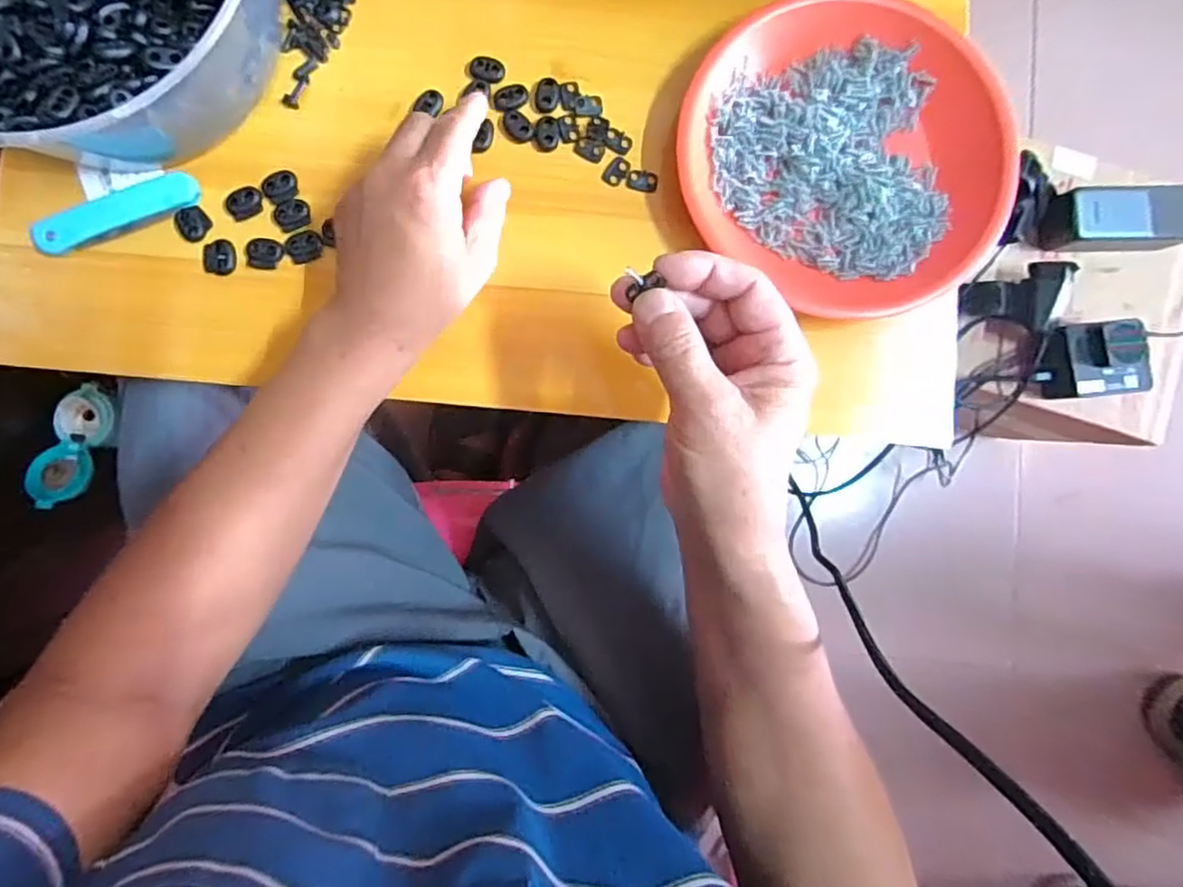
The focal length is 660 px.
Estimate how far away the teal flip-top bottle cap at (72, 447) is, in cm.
67.4
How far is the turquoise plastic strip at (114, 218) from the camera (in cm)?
39.7
